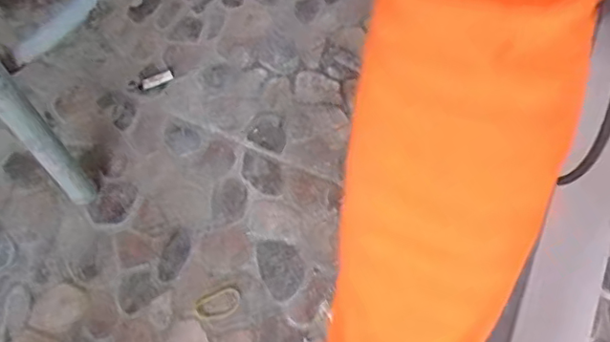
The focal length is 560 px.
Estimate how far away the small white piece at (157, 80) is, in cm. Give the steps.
Edges: (142, 86), (172, 73)
True span: about 3.3 cm
Apparent span = sqrt((172 - 142)^2 + (86 - 73)^2) = 33 px
Depth = focal length * true span / apparent span = 560 * 3.3 / 33 = 56.0 cm
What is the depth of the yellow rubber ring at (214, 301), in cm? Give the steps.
Edges: (195, 314), (240, 296)
True span: about 4.0 cm
Apparent span = sqrt((240 - 195)^2 + (314 - 296)^2) = 48 px
Depth = focal length * true span / apparent span = 560 * 4.0 / 48 = 46.7 cm
